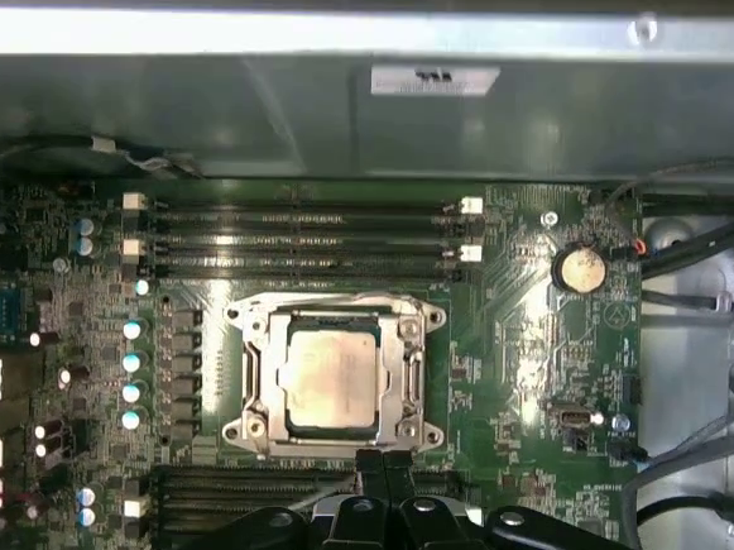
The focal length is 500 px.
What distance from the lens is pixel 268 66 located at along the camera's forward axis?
117mm

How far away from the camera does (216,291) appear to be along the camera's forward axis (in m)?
0.23

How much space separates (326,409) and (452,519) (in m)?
0.12

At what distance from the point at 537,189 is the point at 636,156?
51 mm

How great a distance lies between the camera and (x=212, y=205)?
23.1 centimetres

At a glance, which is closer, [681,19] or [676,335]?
[681,19]

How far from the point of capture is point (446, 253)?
0.23 m

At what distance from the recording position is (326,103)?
0.14m

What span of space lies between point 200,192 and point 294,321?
0.245 ft

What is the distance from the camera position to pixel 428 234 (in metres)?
0.23

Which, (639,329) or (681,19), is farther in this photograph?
(639,329)

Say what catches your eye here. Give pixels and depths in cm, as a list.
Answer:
- coin battery (577, 271): 23.0 cm
- cpu cover (330, 316): 23.1 cm

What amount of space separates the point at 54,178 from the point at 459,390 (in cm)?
21.3

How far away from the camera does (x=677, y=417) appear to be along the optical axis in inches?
9.86

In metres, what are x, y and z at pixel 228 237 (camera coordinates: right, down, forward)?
(-0.065, -0.018, 0.231)

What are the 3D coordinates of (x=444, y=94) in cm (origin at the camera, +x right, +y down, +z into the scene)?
(2.0, -4.8, 13.3)

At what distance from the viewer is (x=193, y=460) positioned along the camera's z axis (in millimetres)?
232
